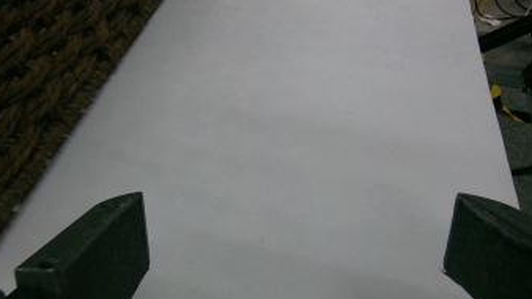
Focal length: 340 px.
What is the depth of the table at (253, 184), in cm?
14.4
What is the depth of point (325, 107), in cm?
16.9
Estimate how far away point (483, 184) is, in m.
0.147
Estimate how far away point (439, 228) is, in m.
0.135
